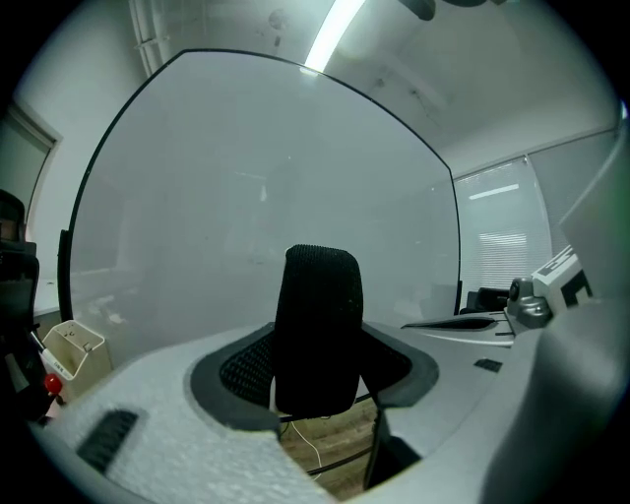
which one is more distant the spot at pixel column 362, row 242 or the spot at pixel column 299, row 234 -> The spot at pixel column 362, row 242
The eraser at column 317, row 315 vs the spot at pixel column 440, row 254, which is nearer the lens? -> The eraser at column 317, row 315
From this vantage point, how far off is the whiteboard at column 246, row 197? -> 19.4 cm
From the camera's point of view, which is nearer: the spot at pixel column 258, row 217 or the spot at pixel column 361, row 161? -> The spot at pixel column 258, row 217
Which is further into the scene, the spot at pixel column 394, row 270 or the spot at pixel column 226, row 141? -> The spot at pixel column 394, row 270
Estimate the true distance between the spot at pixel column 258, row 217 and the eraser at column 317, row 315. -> 16.3 cm
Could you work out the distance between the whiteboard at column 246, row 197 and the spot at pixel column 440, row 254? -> 56.9 cm
